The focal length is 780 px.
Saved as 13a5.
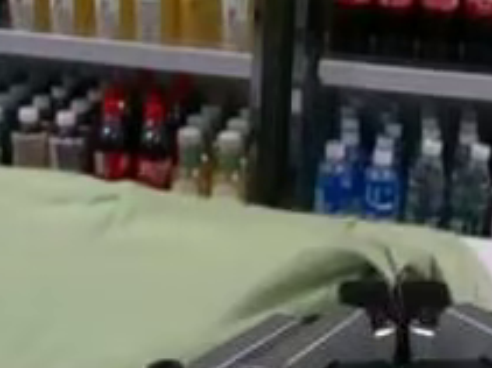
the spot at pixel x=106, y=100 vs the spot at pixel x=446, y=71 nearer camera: The spot at pixel x=446, y=71
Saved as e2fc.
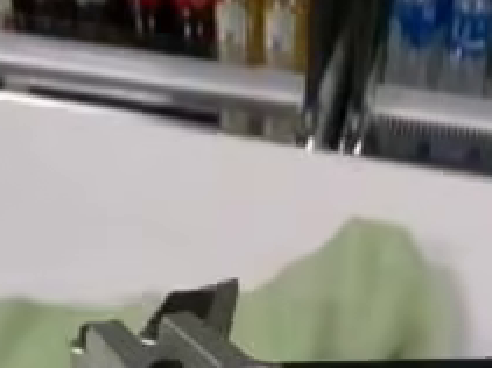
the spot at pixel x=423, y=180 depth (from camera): 33 centimeters
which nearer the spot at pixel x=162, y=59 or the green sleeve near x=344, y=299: The green sleeve near x=344, y=299
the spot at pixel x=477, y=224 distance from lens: 31 centimeters
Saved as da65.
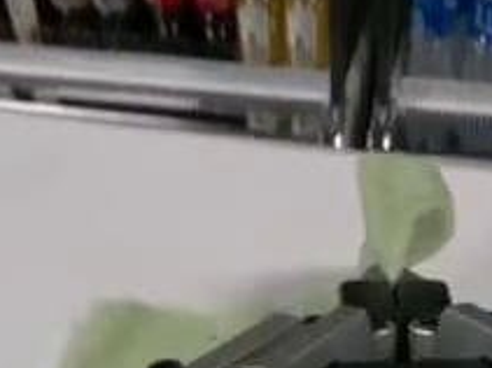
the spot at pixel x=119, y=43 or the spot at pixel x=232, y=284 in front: The spot at pixel x=232, y=284
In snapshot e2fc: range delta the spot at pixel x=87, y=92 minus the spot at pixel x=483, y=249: 86 centimeters
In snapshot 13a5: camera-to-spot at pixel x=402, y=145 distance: 135 centimeters
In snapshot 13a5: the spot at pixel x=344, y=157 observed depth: 130 centimeters
